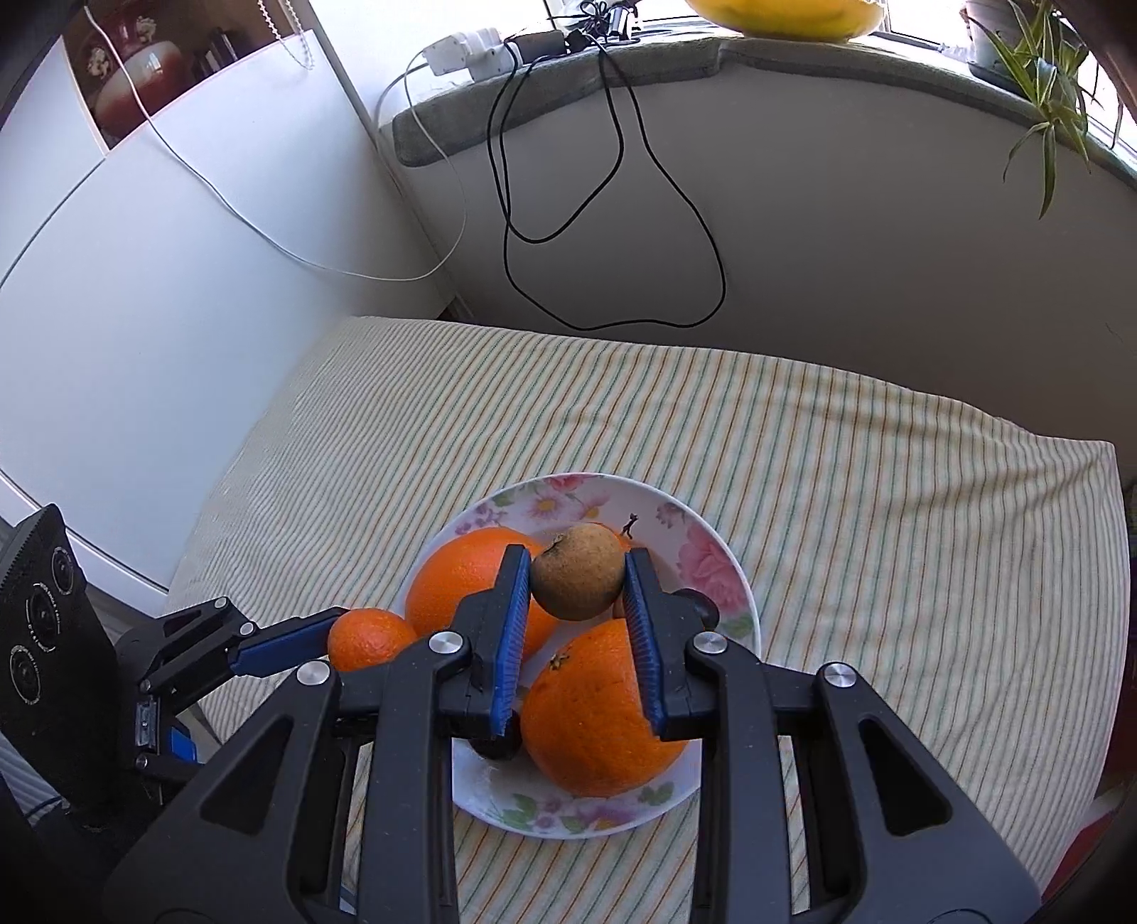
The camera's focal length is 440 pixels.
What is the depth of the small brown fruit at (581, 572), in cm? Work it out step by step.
Real size ≈ 2.7 cm
Opposite edges: (543, 608), (619, 539)
Apparent size = sqrt((619 - 543)^2 + (608 - 539)^2) = 103 px
Distance from the camera = focal length * real size / apparent size = 440 * 2.7 / 103 = 11.5 cm
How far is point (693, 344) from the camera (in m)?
0.53
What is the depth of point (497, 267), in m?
0.56
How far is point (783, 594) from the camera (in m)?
0.19
